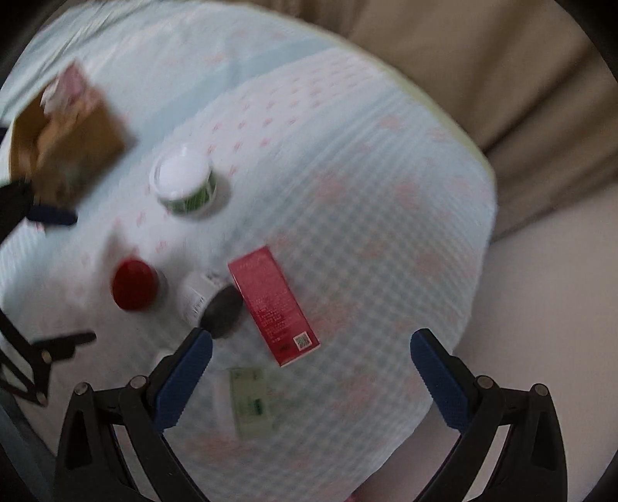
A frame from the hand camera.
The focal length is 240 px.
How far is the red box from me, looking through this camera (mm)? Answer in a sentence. I'd estimate 190 mm.
